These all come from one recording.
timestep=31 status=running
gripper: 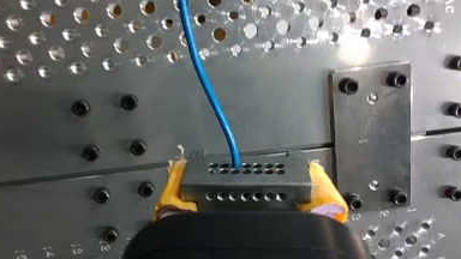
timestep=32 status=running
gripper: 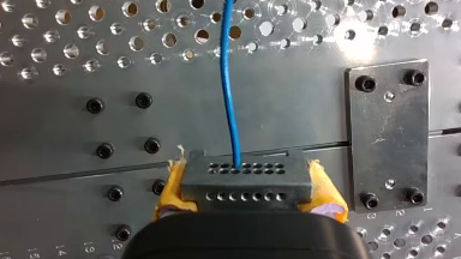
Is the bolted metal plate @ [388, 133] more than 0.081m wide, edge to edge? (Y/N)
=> N
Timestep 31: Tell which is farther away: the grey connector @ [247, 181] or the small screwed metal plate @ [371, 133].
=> the small screwed metal plate
